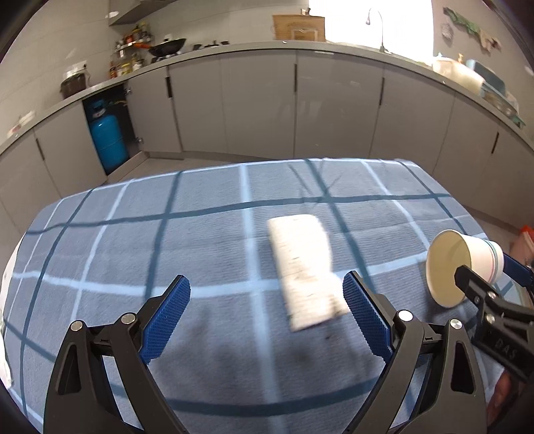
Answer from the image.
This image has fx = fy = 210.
The real-world width of the folded tissue at (303, 270) is close to 0.046 metres.
Relative to the camera, the folded tissue at (303, 270) sits at a depth of 0.157 metres.
